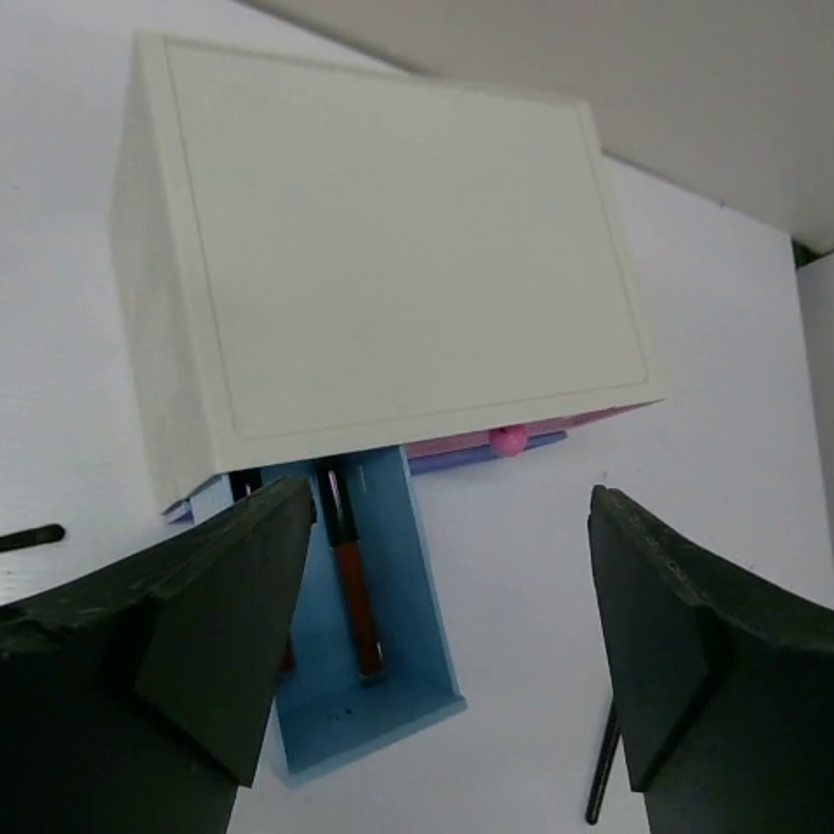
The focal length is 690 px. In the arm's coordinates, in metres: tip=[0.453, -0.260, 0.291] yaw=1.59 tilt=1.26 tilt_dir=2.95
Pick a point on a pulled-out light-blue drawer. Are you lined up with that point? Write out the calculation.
Pulled-out light-blue drawer: pixel (370, 716)
Going straight down, the gripper lands at: (193, 582)
Gap right in the image ≈ 0.049 m
Gap up in the image ≈ -0.058 m
Image right, in the arm's axes = (cos(yaw), sin(yaw)) = (cos(1.59), sin(1.59)) = (-0.019, 1.000)
Image up, in the arm's axes = (-sin(yaw), cos(yaw)) = (-1.000, -0.019)
Move = gap right · image right + gap up · image up = 0.049 · (-0.019, 1.000) + (-0.058) · (-1.000, -0.019) = (0.057, 0.050) m
Goal = tip + move = (0.453, -0.260) + (0.057, 0.050) = (0.510, -0.210) m
Distance to move = √(0.057² + 0.050²) = 0.076 m
Lined up (within 0.02 m)? 0.076 ≥ 0.02, so no
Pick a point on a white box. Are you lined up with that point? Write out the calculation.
White box: pixel (405, 244)
Going straight down, the gripper lands at: (193, 582)
Gap right in the image ≈ 0.039 m
Gap up in the image ≈ 0.135 m
Image right, in the arm's axes = (cos(yaw), sin(yaw)) = (cos(1.59), sin(1.59)) = (-0.019, 1.000)
Image up, in the arm's axes = (-sin(yaw), cos(yaw)) = (-1.000, -0.019)
Move = gap right · image right + gap up · image up = 0.039 · (-0.019, 1.000) + 0.135 · (-1.000, -0.019) = (-0.136, 0.036) m
Goal = tip + move = (0.453, -0.260) + (-0.136, 0.036) = (0.317, -0.224) m
Distance to move = √((-0.136)² + 0.036²) = 0.141 m
Lined up (within 0.02 m)? 0.141 ≥ 0.02, so no
